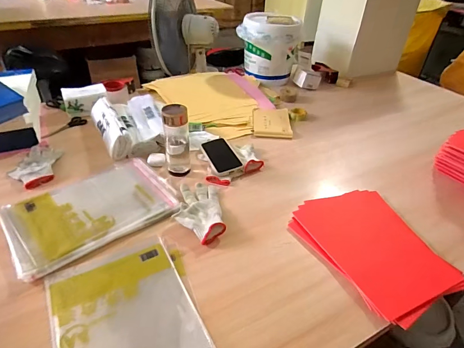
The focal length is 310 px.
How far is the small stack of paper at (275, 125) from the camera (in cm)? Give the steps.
Opposite edges: (252, 123), (290, 123)
True size parallel to the image plane ≈ 13.6 cm
Size in the image = 290 - 252 = 38 px
Depth = focal length * true size / size in the image = 310 * 13.6 / 38 = 110.9 cm
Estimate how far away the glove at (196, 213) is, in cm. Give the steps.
Opposite edges: (202, 183), (202, 244)
True size parallel to the image plane ≈ 14.5 cm
Size in the image = 244 - 183 = 61 px
Depth = focal length * true size / size in the image = 310 * 14.5 / 61 = 73.7 cm
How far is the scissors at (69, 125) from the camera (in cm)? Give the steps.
Opposite edges: (42, 136), (87, 121)
True size parallel to the image plane ≈ 15.7 cm
Size in the image = sqrt((87 - 42)^2 + (136 - 121)^2) = 47 px
Depth = focal length * true size / size in the image = 310 * 15.7 / 47 = 103.6 cm
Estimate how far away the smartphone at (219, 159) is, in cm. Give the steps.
Opposite edges: (213, 139), (231, 172)
True size parallel to the image plane ≈ 11.0 cm
Size in the image = sqrt((231 - 213)^2 + (172 - 139)^2) = 38 px
Depth = focal length * true size / size in the image = 310 * 11.0 / 38 = 89.7 cm
